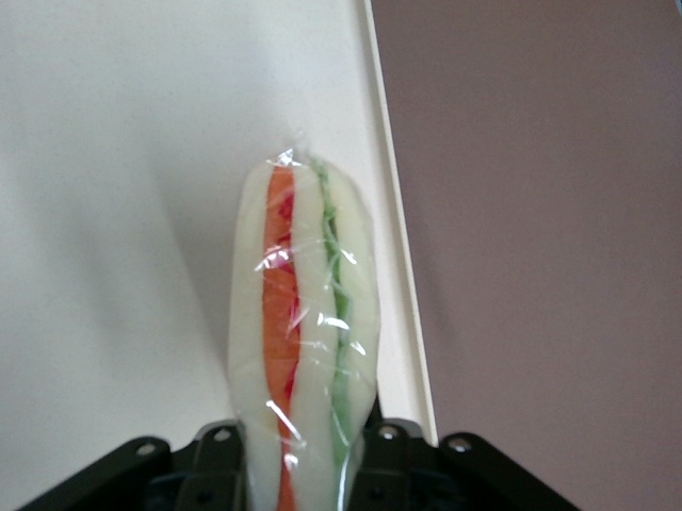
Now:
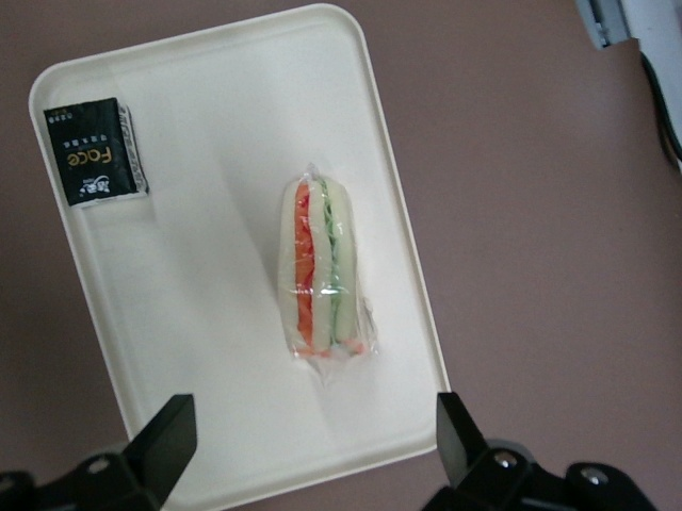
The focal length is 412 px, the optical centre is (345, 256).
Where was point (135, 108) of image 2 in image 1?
out of view
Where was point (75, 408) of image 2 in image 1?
out of view
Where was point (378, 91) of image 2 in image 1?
[373, 38]
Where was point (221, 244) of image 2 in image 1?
[91, 262]
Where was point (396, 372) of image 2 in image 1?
hidden
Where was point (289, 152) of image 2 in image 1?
[220, 119]
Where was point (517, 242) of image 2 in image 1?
[551, 286]
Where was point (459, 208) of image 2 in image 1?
[477, 231]
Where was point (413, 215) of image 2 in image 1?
[410, 237]
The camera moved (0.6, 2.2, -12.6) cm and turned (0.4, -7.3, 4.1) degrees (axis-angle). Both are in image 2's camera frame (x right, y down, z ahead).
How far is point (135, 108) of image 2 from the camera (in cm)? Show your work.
Same point in image 1: out of view, so can't triangulate
Estimated depth ≈ 32.5 cm
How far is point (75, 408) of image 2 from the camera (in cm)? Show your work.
Same point in image 1: out of view, so can't triangulate
Estimated depth ≈ 33.6 cm
